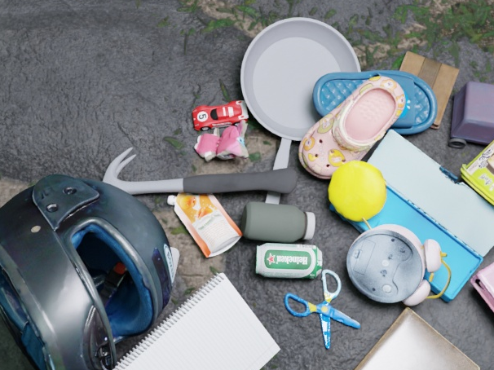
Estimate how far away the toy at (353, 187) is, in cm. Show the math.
Edge pixels: (357, 160), (357, 221)
Physical size parallel to the image plane: about 9.5 cm
Apparent size = 221 - 160 = 61 px
Focal length: about 750 px
Distance = focal length * physical size / apparent size = 750 * 9.5 / 61 = 116.8 cm
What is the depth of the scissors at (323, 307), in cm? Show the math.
Edge pixels: (322, 269), (360, 327)
Physical size parallel to the image plane: about 10.8 cm
Apparent size = sqrt((360 - 322)^2 + (327 - 269)^2) = 69 px
Distance = focal length * physical size / apparent size = 750 * 10.8 / 69 = 117.4 cm
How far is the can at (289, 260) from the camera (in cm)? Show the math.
Edge pixels: (255, 260), (323, 262)
Physical size parallel to the image plane: about 10.5 cm
Apparent size = sqrt((323 - 255)^2 + (262 - 260)^2) = 68 px
Distance = focal length * physical size / apparent size = 750 * 10.5 / 68 = 115.8 cm
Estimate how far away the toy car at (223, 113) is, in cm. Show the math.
Edge pixels: (192, 119), (247, 110)
Physical size parallel to the image plane: about 9.3 cm
Apparent size = sqrt((247 - 192)^2 + (119 - 110)^2) = 56 px
Distance = focal length * physical size / apparent size = 750 * 9.3 / 56 = 124.6 cm
